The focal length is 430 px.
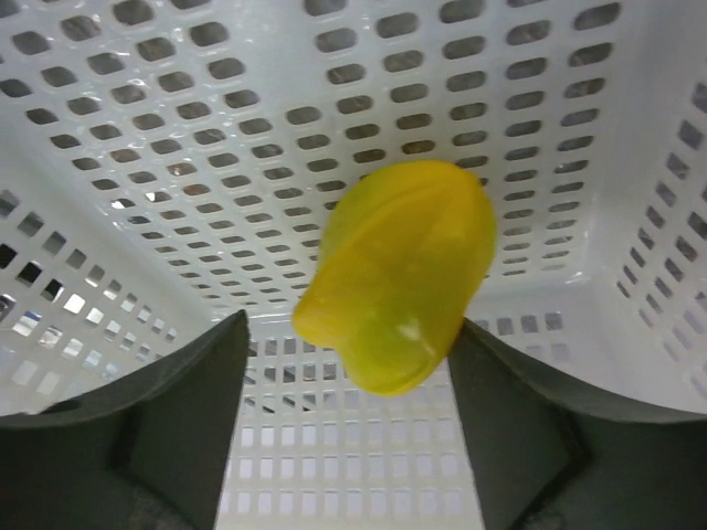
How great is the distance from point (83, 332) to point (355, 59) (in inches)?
5.72

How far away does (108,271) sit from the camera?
0.177 m

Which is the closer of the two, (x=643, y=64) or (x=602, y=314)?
(x=643, y=64)

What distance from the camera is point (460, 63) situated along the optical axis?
0.114 meters

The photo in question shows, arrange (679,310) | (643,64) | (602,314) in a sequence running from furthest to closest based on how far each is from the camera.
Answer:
(602,314) > (679,310) > (643,64)

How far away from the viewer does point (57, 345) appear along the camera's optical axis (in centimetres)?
16.1

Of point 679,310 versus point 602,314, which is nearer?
point 679,310

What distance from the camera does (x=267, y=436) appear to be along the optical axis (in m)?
0.204

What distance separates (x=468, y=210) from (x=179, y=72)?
91 mm

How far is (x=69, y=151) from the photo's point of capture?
0.464 ft

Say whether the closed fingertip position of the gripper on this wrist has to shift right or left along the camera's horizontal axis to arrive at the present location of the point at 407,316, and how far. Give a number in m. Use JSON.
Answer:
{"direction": "right", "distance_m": 0.018}

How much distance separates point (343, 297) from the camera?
0.131 metres

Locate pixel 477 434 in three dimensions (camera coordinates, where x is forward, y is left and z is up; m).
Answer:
(0.114, -0.033, -0.045)

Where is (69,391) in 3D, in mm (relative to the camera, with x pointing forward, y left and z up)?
(166, 110, -49)

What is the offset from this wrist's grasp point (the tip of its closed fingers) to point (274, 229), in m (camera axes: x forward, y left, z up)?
(0.021, 0.028, 0.035)

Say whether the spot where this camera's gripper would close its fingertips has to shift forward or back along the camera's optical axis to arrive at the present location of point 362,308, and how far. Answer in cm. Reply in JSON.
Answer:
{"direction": "back", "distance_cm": 2.0}

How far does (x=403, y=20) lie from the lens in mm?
106

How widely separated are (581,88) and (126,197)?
154 millimetres

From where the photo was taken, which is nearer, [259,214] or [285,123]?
[285,123]

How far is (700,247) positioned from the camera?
0.120m

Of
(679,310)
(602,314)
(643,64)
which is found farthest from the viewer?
(602,314)

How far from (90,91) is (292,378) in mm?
149

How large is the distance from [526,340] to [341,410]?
8.9 cm

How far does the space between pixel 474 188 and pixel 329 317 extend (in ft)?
0.194

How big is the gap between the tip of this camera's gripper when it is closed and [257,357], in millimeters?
88

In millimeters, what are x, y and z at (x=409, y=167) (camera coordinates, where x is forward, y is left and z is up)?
(136, -18, 31)

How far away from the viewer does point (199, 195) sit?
157 millimetres
